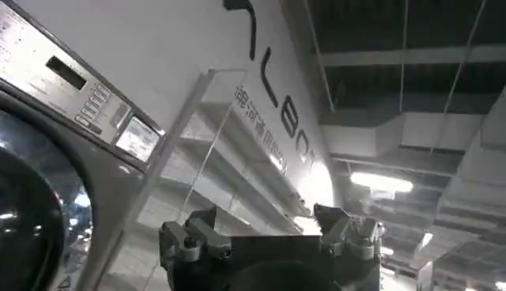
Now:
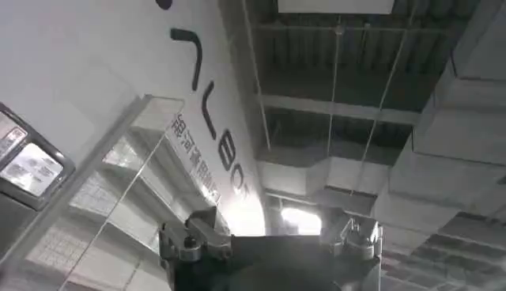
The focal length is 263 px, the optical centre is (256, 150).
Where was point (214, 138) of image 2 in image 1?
[276, 106]
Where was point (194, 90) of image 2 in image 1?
[252, 59]
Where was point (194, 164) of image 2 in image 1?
[260, 133]
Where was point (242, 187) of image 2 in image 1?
[308, 153]
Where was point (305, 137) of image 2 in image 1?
[373, 94]
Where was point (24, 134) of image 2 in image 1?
[129, 108]
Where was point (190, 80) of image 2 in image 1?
[247, 49]
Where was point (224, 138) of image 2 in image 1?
[285, 105]
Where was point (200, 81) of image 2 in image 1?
[257, 49]
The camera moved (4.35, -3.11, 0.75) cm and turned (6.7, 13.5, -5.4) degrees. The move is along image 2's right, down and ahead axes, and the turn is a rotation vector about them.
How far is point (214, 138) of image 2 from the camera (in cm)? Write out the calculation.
Match in image 1: (276, 106)
Lens distortion: small
Corrected for the turn = (276, 106) rotated by (-6.7, -13.5, 5.4) degrees = (216, 136)
Parallax in x = 216 − 214 = 2 px, too small to triangulate
Depth by eye ≈ 368.9 cm
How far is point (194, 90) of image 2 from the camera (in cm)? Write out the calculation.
Match in image 1: (252, 59)
Lens distortion: small
Corrected for the turn = (252, 59) rotated by (-6.7, -13.5, 5.4) degrees = (197, 87)
Parallax in x = 197 − 194 = 3 px, too small to triangulate
Depth by eye ≈ 289.9 cm
